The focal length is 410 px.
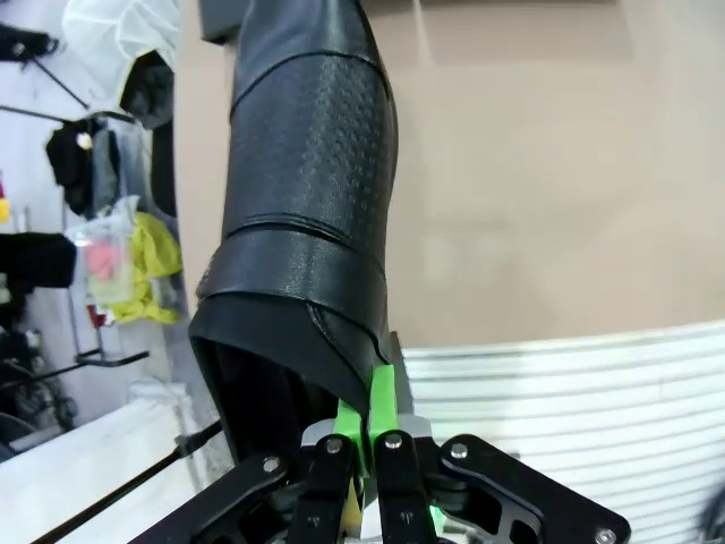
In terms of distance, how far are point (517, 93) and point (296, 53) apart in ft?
0.94

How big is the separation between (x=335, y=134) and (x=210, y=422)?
166.4 cm

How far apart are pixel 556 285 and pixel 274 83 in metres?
0.32

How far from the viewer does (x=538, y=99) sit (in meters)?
0.35

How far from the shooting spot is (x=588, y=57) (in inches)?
12.96

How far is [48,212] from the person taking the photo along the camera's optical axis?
5.670 ft

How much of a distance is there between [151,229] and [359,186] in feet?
4.72

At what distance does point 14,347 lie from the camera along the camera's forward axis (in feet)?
5.44

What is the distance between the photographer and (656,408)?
1.407ft

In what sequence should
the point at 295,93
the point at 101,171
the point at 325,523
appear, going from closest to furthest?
1. the point at 325,523
2. the point at 295,93
3. the point at 101,171

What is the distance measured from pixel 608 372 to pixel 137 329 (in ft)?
5.72

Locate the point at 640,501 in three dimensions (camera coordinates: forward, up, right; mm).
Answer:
(445, -328, 406)

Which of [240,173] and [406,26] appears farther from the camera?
[406,26]

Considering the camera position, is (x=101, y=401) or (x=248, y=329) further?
(x=101, y=401)

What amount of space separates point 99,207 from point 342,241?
1.67m

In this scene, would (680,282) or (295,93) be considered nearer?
(295,93)

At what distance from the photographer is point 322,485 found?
9.3cm

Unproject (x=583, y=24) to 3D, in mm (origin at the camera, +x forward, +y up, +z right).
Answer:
(324, 263, 226)

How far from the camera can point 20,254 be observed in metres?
1.04

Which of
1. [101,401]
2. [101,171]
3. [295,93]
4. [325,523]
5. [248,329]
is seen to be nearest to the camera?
[325,523]

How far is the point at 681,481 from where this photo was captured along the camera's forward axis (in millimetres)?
427

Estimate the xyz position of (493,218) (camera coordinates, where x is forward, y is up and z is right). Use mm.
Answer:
(373, 57, 121)

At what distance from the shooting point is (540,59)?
0.34m
